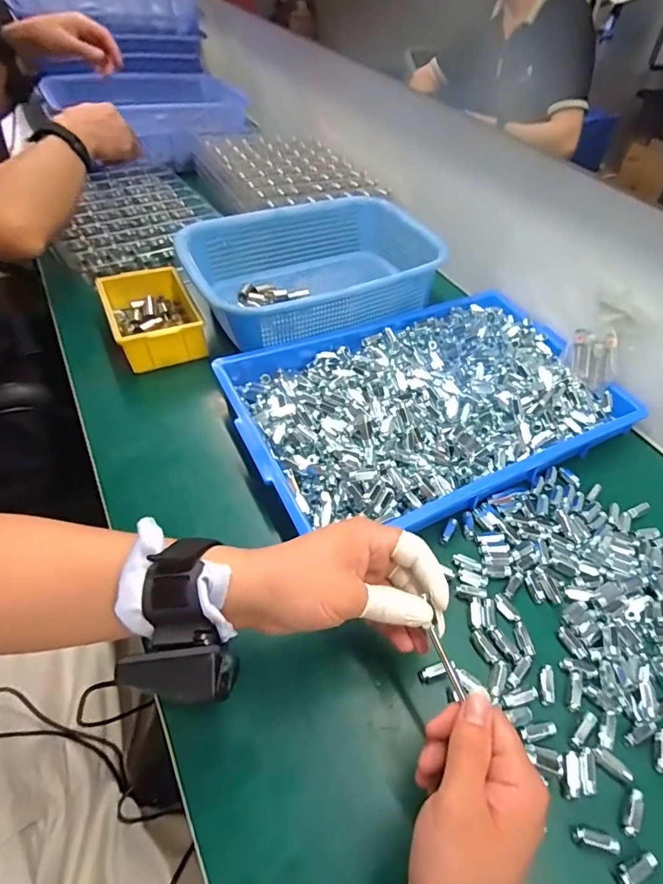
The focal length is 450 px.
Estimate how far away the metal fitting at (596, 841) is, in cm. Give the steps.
Endpoints: (571, 833), (620, 847)
True span ≈ 3.4 cm
Span in the image = sqrt((620 - 571)^2 + (847 - 833)^2) = 51 px
Depth = focal length * true span / span in the image = 450 * 3.4 / 51 = 30.0 cm
